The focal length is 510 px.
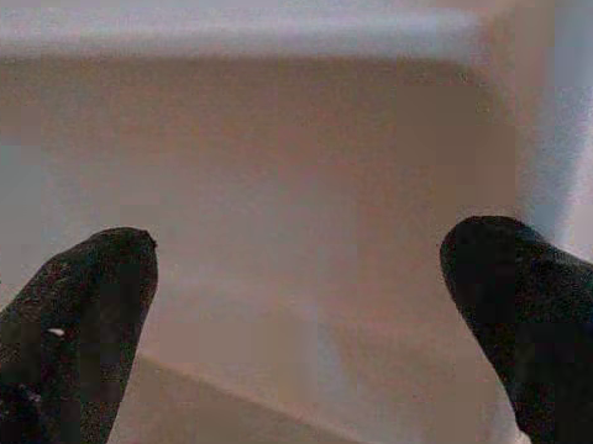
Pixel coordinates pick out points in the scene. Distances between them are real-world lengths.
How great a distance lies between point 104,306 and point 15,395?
1.8cm

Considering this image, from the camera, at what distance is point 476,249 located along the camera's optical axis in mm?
88

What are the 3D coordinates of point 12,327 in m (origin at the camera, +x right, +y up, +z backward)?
(-0.036, -0.013, -0.063)

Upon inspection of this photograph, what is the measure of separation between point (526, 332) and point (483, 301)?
0.01m

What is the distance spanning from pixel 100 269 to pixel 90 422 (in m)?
0.02

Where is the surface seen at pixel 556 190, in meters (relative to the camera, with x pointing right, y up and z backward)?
(0.046, 0.006, -0.091)

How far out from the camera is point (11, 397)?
2.25 inches

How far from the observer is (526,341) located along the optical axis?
0.264 ft

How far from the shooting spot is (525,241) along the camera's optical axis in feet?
0.27

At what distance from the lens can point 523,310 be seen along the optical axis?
8.1 centimetres

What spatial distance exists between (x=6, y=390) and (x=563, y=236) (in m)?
0.09

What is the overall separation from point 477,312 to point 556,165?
2.9 centimetres

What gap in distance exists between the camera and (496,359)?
93mm

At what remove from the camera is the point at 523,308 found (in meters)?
0.08

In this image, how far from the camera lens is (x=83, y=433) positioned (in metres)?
0.07

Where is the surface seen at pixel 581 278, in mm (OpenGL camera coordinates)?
(39, -8, -70)

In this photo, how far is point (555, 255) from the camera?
0.08 m
